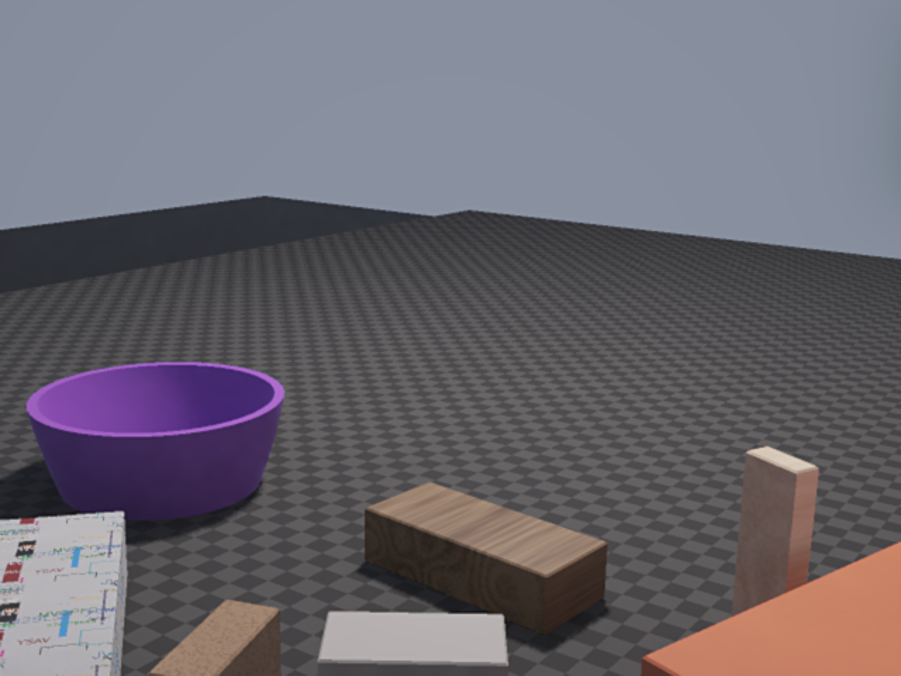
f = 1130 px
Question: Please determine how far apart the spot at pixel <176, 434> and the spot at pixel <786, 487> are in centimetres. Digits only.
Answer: 26.8

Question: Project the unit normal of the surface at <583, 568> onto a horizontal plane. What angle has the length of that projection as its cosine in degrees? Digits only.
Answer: 0

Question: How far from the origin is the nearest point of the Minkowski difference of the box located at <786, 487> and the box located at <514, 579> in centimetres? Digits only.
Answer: 5.3

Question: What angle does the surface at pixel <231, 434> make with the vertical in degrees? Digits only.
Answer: 10

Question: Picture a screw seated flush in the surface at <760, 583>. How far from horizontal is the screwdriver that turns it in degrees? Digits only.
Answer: 0

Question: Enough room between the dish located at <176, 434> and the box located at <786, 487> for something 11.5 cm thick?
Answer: Yep.

